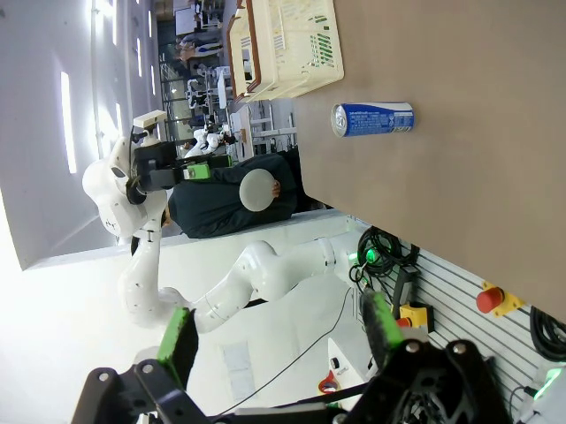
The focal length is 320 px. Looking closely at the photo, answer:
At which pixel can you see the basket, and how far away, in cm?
[292,44], 62.1 cm

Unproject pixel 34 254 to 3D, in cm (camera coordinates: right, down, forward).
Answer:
(-190.6, 27.9, 191.9)

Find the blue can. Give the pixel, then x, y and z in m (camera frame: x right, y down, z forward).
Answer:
(371, 120), at (0.136, -0.150, 0.461)

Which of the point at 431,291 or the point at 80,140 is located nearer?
the point at 431,291

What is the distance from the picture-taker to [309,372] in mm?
1885

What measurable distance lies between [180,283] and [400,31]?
1.693 metres

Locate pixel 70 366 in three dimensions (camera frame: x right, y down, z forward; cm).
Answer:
(-153.4, 106.7, 177.6)

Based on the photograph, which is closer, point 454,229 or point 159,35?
point 454,229

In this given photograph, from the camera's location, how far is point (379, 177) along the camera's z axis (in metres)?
0.634

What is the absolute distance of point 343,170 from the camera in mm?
789

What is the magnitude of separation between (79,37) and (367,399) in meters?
4.377

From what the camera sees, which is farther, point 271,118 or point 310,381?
point 271,118

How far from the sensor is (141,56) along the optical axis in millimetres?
5217

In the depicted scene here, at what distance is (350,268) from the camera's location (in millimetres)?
927

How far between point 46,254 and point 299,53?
2546mm

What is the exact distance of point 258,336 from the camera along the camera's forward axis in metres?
1.899

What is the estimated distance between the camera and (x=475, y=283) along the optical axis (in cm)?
56.1

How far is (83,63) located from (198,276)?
3229mm

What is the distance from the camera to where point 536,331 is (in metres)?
0.372
